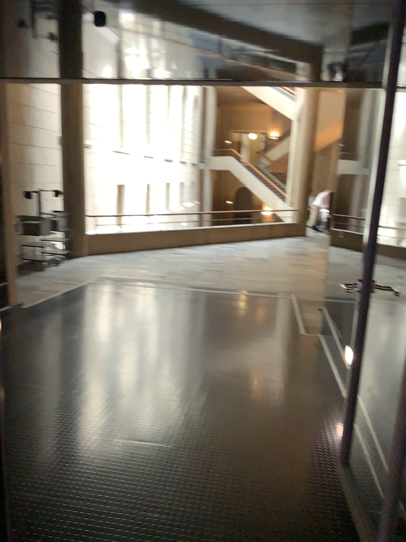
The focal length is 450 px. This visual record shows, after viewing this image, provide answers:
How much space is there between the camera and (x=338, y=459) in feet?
8.34

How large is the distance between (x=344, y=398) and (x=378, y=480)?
58 cm

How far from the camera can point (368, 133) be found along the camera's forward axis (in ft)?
11.6

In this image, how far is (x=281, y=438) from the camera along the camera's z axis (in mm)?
2898

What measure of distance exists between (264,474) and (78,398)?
1539 millimetres

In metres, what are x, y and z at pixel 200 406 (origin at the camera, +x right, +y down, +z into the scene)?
(-0.02, 1.00, 3.29)

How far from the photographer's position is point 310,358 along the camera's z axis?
14.0ft

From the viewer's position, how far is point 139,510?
218 cm

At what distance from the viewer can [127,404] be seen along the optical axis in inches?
129

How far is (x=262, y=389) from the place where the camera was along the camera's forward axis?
3.60 metres

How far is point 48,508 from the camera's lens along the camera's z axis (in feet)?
7.06

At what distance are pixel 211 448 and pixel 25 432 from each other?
3.84 ft

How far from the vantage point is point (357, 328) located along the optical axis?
226cm

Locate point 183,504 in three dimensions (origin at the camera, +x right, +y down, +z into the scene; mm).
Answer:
(-99, 1165, 2240)

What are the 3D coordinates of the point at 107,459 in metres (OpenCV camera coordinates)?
(-0.55, 1.09, 2.58)

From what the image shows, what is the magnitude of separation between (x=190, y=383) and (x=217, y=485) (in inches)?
50.4
